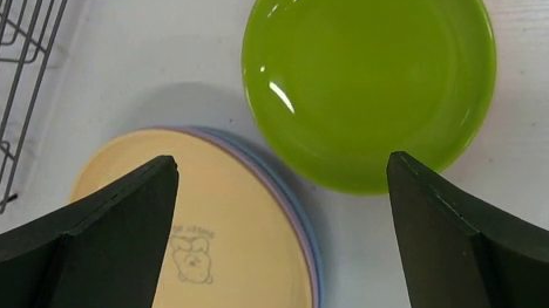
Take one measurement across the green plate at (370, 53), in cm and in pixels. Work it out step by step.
Actual span ≈ 14.8 cm
Edge pixels: (250, 105), (486, 13)
Span in the image = √((486 − 250)² + (105 − 13)²) = 253 px
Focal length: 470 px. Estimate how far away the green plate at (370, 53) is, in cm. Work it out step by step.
Depth = focal length × actual span / span in the image = 470 × 14.8 / 253 = 27.5 cm
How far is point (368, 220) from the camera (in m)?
0.289
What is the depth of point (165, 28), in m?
0.342
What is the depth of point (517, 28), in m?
0.242
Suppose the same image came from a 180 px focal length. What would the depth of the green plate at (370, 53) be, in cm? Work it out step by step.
Depth = focal length × actual span / span in the image = 180 × 14.8 / 253 = 10.5 cm
